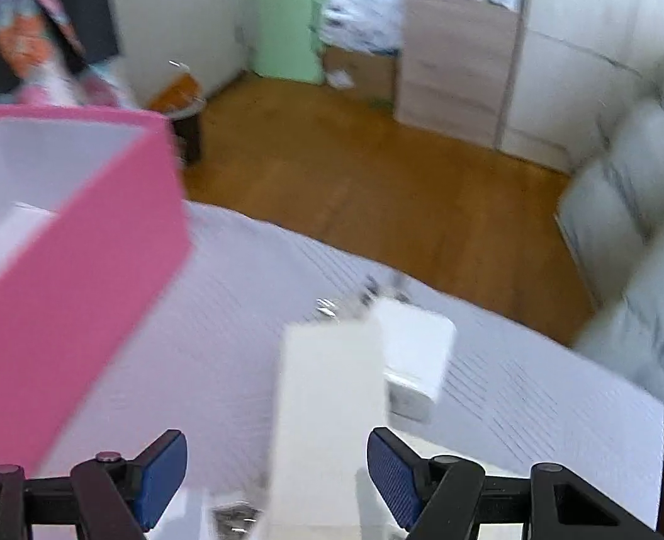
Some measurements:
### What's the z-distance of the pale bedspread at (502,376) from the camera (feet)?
0.9

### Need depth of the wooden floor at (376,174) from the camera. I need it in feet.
5.6

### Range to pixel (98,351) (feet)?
0.8

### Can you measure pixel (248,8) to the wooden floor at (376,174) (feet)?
4.1

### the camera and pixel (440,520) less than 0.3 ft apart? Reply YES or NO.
YES

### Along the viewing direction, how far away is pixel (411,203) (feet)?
5.3

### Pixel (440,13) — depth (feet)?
5.3

